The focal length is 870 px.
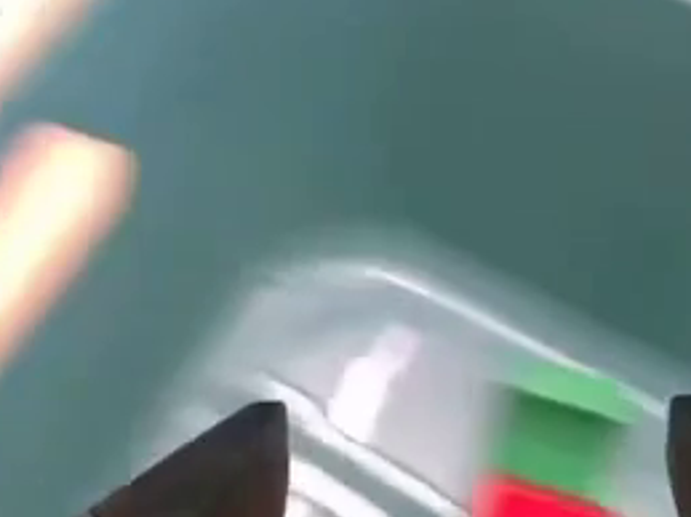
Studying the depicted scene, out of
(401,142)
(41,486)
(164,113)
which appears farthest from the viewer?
(401,142)

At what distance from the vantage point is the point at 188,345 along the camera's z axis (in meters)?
0.23

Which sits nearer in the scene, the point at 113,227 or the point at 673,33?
the point at 673,33

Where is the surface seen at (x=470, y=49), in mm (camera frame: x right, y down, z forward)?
(28, -47, 193)

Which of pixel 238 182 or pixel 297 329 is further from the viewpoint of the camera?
pixel 297 329

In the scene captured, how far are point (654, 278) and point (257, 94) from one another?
108mm

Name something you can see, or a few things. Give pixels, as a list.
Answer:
- green block (561,430)

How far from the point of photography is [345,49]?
0.20 metres

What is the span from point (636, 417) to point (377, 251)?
0.281ft

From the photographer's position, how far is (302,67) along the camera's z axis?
195 millimetres

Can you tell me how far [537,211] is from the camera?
0.22m

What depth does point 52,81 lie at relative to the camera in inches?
5.88

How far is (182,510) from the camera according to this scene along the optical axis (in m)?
0.07

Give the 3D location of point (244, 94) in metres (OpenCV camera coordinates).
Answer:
(-0.022, -0.035, 0.191)

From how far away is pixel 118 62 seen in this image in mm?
160

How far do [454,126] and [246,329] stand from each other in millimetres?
82

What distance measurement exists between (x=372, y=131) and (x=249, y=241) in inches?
1.72

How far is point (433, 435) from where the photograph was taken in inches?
9.16
